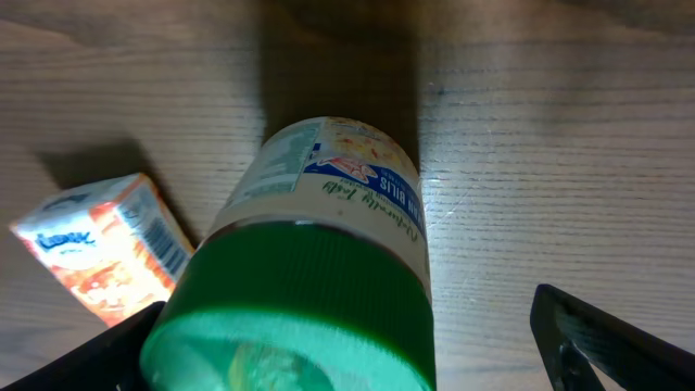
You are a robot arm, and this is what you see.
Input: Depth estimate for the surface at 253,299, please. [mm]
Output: 63
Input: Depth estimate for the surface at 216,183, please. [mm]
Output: 152
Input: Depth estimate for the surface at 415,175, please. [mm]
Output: 127
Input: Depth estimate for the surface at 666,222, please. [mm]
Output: 138
